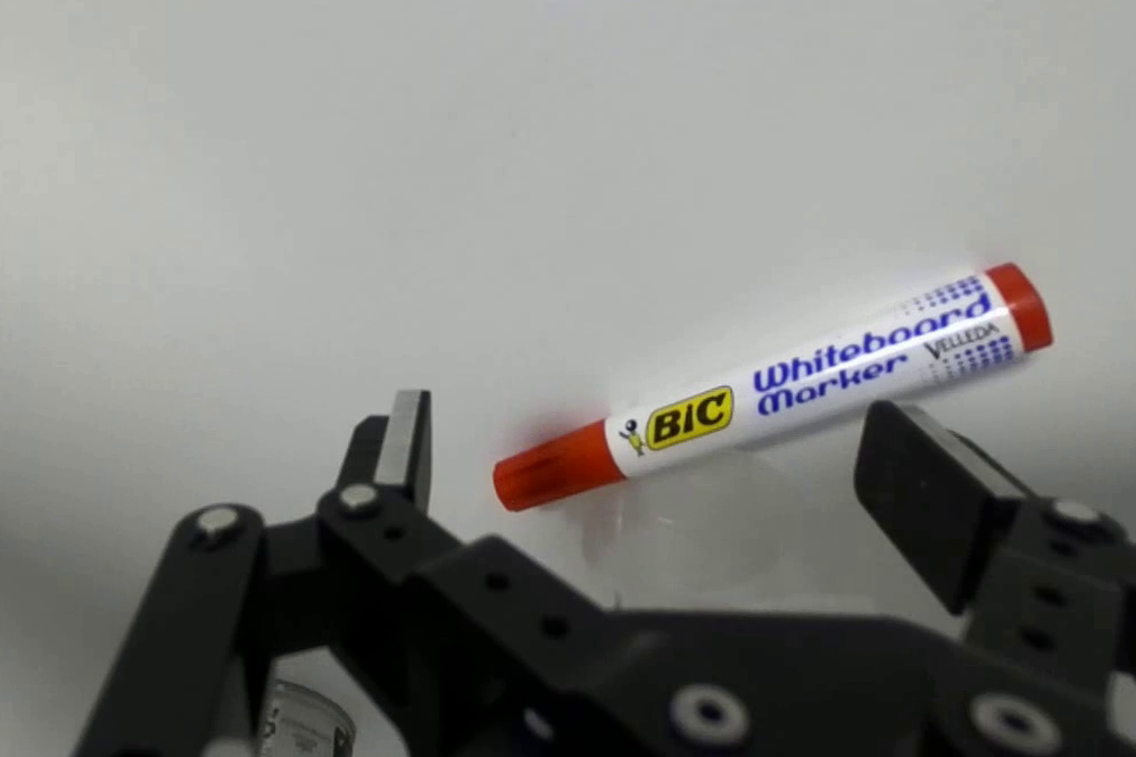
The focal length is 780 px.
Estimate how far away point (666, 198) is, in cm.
17.7
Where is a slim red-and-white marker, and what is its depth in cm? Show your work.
Pixel: (811, 393)
Endpoints: (493, 475), (1042, 302)
Size in the image = √((1042 - 493)² + (475 - 302)²) = 576 px
Actual size ≈ 13.7 cm
Depth = focal length · actual size / size in the image = 780 · 13.7 / 576 = 18.6 cm
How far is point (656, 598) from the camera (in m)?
0.266
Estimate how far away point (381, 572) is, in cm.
10.0
